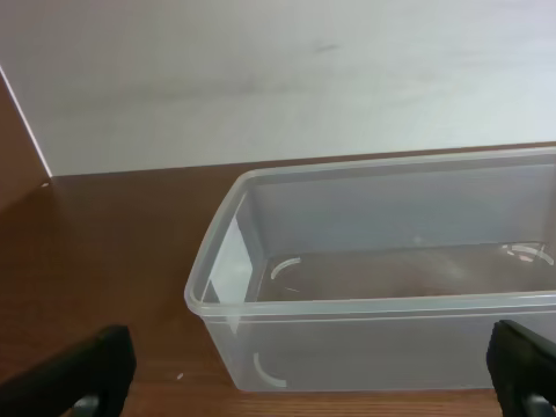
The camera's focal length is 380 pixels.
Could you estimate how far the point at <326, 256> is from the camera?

approx. 15.8 inches

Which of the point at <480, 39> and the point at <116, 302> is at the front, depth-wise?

the point at <116, 302>

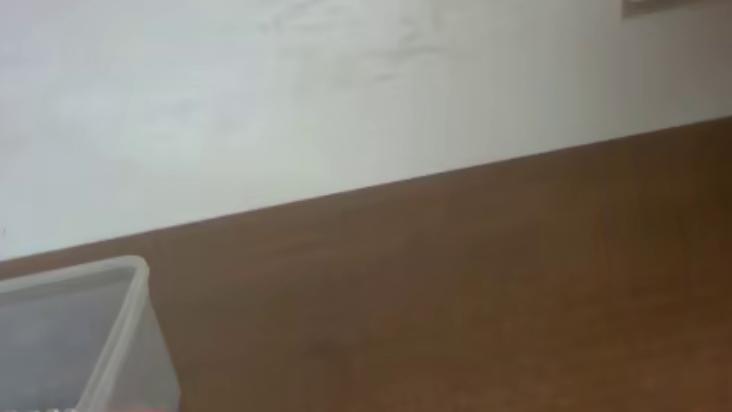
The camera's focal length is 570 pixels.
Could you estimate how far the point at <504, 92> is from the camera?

approx. 23.8 inches

